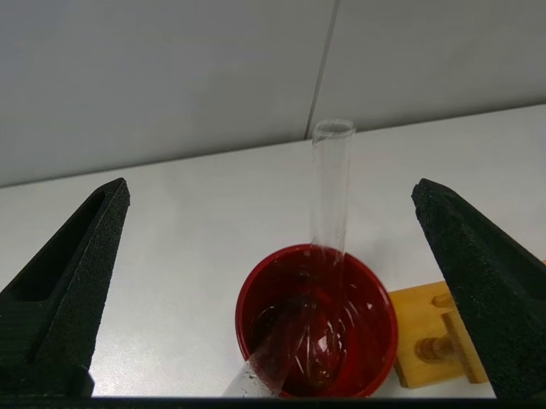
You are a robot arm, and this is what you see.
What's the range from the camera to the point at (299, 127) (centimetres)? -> 34.6 centimetres
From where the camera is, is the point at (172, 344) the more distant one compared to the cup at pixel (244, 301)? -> yes
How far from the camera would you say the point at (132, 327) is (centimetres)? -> 26.4 centimetres
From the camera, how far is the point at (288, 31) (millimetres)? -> 252 millimetres
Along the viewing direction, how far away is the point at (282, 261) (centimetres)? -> 20.8 centimetres
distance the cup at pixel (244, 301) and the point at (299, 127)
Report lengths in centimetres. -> 20.2 centimetres
